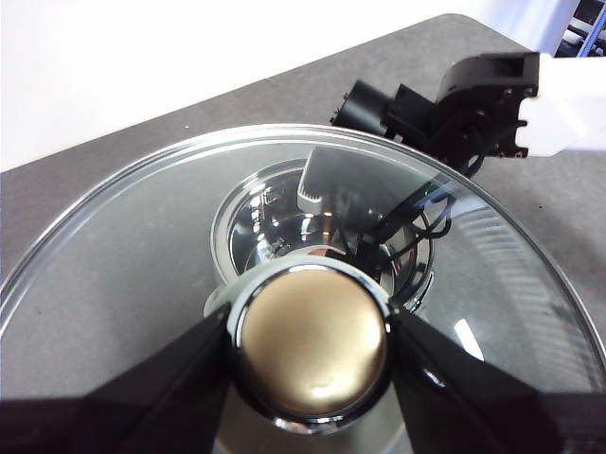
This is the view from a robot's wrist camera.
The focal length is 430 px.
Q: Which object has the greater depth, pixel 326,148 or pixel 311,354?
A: pixel 326,148
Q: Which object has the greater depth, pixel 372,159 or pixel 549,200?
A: pixel 549,200
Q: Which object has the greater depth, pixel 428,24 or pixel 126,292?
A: pixel 428,24
